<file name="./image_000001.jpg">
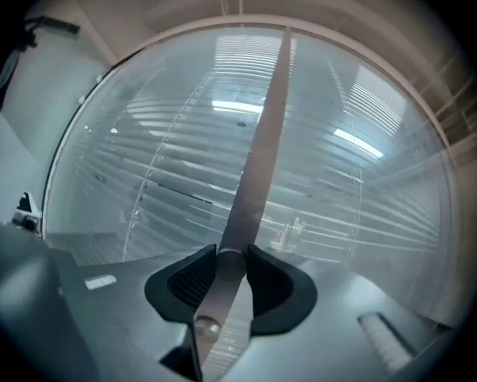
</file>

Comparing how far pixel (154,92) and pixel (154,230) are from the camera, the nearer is pixel (154,230).
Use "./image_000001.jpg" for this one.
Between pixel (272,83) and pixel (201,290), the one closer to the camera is pixel (201,290).
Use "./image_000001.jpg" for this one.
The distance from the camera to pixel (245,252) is 106 mm.
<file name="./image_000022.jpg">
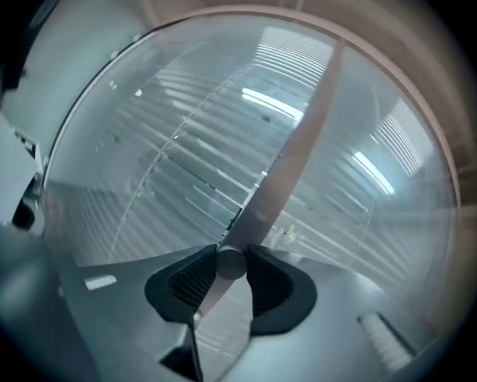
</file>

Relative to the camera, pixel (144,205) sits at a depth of 165 mm.
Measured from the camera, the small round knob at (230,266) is 99 mm away.
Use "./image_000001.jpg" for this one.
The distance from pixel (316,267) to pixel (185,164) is 252 mm.
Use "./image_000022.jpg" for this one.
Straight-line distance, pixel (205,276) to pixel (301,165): 146 mm.
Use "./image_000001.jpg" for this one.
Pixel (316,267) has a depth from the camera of 139 mm.
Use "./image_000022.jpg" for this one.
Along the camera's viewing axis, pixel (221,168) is 172 mm out.
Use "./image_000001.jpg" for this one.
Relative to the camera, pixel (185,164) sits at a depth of 174 mm.
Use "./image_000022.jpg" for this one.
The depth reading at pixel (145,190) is 168 mm.
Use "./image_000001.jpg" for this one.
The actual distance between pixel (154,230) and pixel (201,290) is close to 122 mm.
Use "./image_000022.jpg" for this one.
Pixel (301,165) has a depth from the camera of 125 mm.
